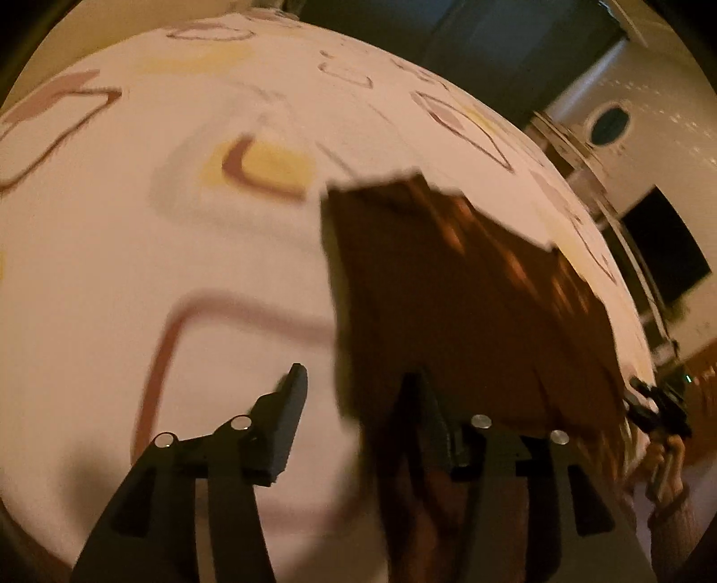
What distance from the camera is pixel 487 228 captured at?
0.24 meters

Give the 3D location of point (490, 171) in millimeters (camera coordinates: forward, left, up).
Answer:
(375, -210, 210)

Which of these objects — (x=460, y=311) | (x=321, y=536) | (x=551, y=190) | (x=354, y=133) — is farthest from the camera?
(x=551, y=190)

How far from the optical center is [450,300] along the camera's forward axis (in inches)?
6.31

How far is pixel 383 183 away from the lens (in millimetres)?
199

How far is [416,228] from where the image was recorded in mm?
183

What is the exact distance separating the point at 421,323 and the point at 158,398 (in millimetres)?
131

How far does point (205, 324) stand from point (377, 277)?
0.09 m

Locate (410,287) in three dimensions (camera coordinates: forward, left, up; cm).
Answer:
(15.4, -2.8, 0.8)

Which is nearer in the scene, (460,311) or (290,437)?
(290,437)

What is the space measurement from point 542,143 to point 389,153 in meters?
2.86

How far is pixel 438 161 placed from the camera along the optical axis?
0.30 m

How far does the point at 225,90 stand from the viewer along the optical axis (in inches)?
8.31

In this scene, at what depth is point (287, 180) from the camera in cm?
17.3

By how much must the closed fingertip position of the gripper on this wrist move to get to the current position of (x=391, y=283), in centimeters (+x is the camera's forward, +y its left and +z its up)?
(1.9, -1.7, 4.5)

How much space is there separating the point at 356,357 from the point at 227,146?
0.18 meters

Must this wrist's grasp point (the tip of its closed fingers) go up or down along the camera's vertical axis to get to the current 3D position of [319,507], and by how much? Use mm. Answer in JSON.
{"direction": "down", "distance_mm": 49}

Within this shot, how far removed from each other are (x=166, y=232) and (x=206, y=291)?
0.05 m

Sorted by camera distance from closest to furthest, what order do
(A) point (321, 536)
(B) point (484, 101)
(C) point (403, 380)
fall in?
(A) point (321, 536) → (C) point (403, 380) → (B) point (484, 101)

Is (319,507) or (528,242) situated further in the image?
(528,242)

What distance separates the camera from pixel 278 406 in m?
0.08

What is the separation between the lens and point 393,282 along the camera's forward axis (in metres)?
0.15

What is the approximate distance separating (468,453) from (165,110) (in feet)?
1.07

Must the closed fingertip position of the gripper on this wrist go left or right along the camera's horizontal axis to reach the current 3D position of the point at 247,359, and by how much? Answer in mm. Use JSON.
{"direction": "left", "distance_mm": 48}

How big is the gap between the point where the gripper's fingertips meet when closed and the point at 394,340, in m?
0.02

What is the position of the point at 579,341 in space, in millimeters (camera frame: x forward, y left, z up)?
(226, -237, -43)

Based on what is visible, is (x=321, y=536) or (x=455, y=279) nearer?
(x=321, y=536)
